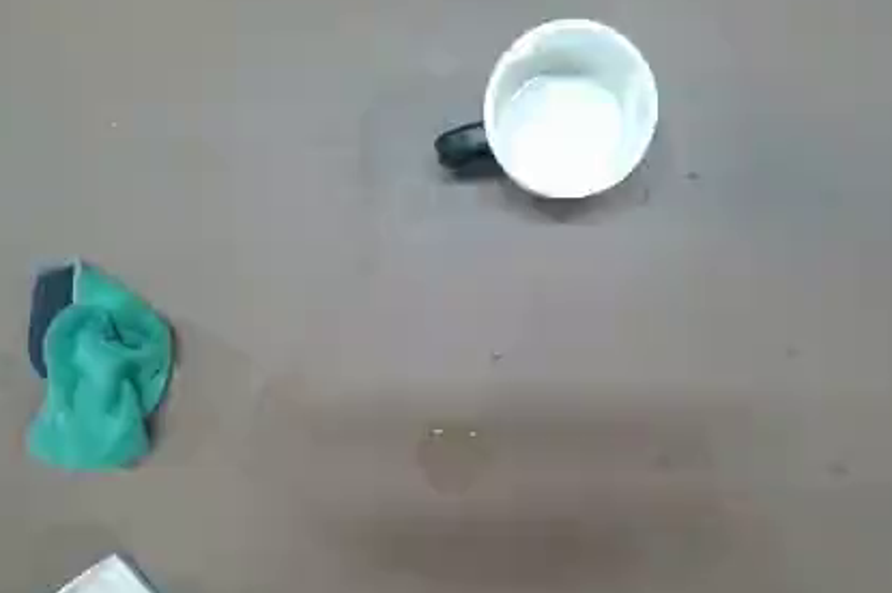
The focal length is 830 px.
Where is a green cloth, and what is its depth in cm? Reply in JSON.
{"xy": [106, 346], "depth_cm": 54.1}
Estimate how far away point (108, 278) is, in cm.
57.0
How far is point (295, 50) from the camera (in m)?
0.537
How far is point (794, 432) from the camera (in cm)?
57.4
